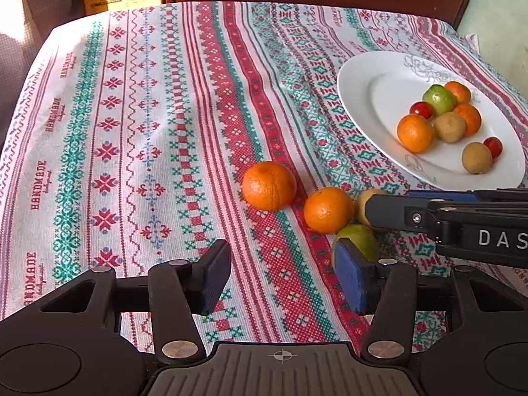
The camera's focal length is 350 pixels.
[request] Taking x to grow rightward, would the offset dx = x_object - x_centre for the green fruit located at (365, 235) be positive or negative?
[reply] positive
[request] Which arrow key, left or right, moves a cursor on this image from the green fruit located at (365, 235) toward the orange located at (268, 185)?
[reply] left
